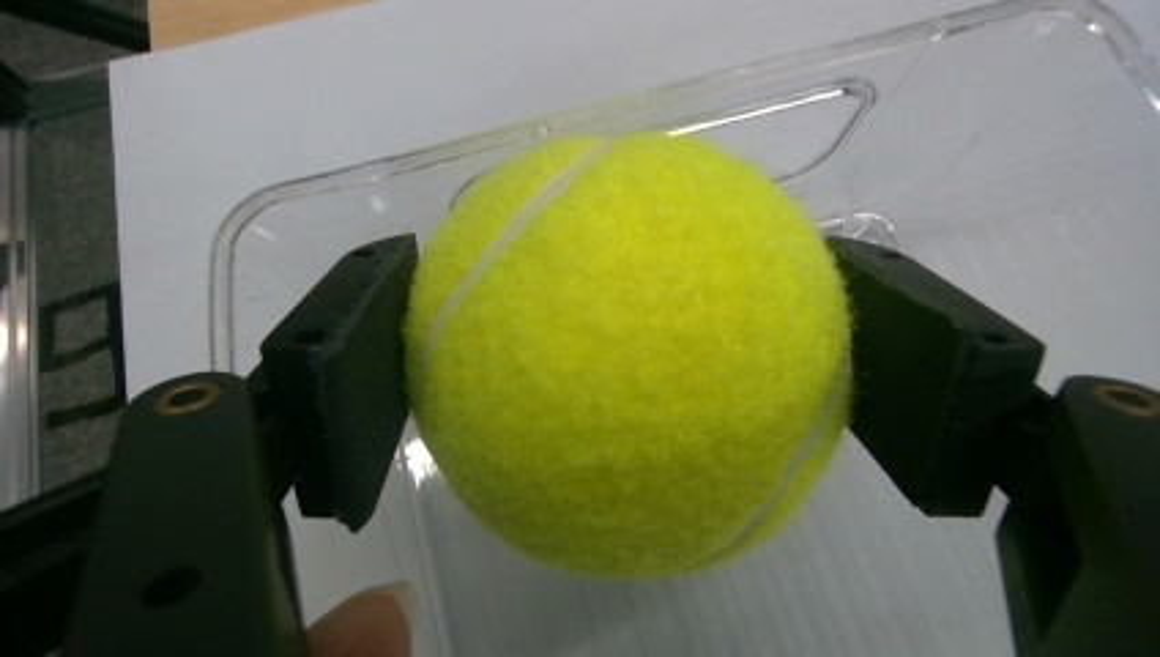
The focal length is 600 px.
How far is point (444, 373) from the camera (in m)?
0.09
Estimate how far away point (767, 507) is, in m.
0.09
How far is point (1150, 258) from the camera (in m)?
0.17
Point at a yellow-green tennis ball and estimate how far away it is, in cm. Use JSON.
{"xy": [630, 316], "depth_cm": 7.6}
